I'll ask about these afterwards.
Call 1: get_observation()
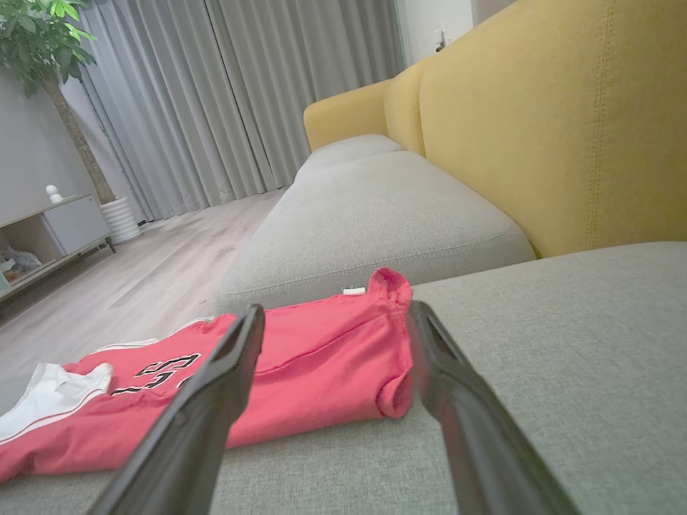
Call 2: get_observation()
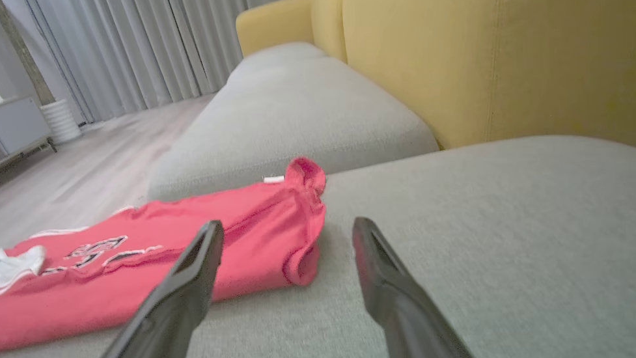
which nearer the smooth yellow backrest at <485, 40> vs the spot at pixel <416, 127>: The smooth yellow backrest at <485, 40>.
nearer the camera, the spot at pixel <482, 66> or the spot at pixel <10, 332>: The spot at pixel <10, 332>.
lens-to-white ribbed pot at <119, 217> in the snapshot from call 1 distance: 2.975 metres.
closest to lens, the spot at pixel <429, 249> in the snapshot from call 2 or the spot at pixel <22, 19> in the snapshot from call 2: The spot at pixel <429, 249> in the snapshot from call 2.
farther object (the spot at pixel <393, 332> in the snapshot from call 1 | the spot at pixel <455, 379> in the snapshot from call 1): The spot at pixel <393, 332> in the snapshot from call 1.
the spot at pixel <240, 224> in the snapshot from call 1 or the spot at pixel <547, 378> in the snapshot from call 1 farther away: The spot at pixel <240, 224> in the snapshot from call 1.
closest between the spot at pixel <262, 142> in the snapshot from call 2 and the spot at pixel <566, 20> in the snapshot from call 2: The spot at pixel <566, 20> in the snapshot from call 2.
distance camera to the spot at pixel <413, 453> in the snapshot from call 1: 0.187 metres.
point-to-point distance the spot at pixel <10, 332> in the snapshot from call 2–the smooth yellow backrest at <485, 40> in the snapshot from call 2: 0.613 metres.
